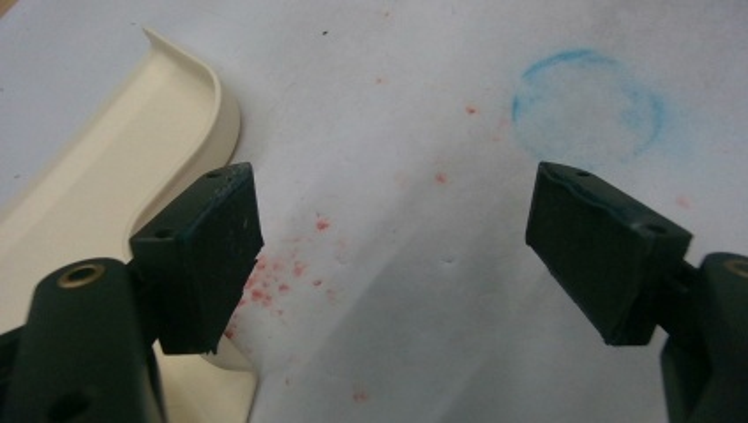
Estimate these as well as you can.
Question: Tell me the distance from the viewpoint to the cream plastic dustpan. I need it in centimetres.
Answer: 18.5 centimeters

